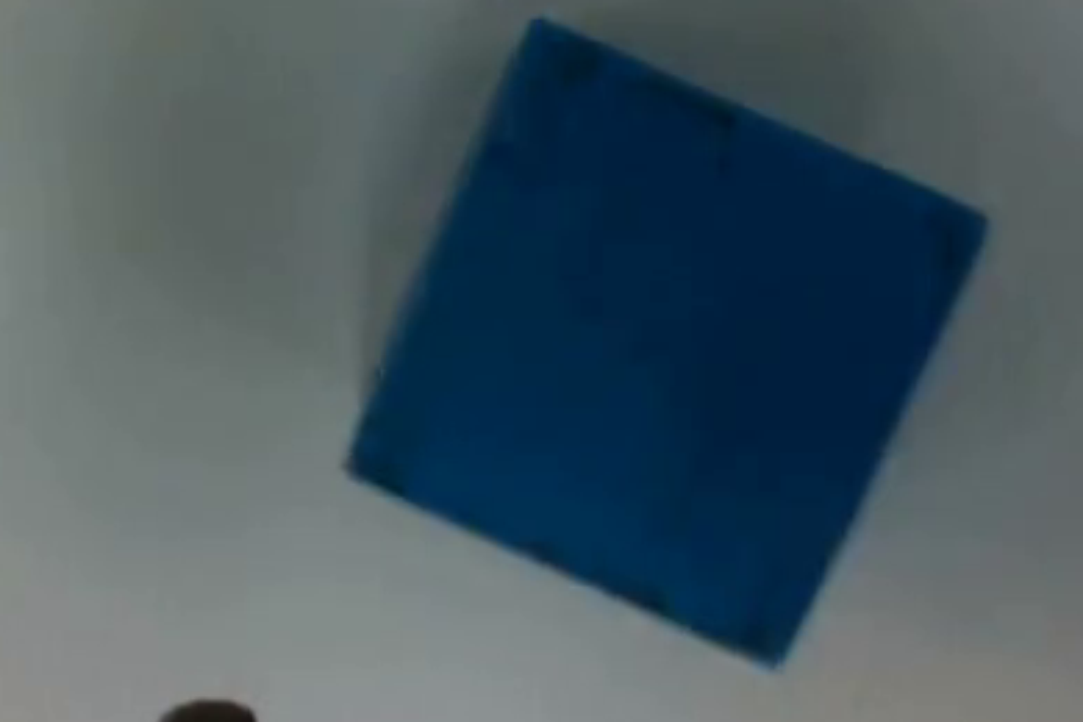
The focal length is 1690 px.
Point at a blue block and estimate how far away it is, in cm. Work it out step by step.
Location: (678, 306)
Edges: (558, 563), (763, 116)
Size in the image = sqrt((763 - 558)^2 + (563 - 116)^2) = 492 px
Physical size: about 4.8 cm
Depth = focal length * physical size / size in the image = 1690 * 4.8 / 492 = 16.5 cm
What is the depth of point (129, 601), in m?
0.220
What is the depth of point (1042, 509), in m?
0.212
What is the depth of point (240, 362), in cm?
21.7
